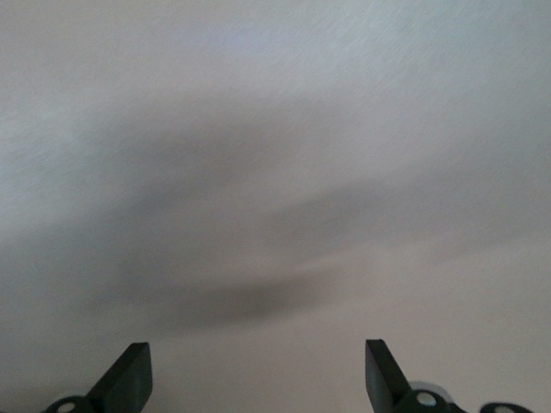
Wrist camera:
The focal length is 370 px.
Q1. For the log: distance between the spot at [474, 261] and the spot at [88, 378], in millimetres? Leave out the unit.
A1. 274

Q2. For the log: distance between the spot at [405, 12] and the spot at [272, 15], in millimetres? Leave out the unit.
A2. 69

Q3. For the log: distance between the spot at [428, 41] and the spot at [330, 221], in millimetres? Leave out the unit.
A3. 111

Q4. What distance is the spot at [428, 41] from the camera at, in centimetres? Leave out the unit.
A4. 19.0

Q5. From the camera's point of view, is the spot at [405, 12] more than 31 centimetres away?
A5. no

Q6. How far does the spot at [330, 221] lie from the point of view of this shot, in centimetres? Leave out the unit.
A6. 22.0

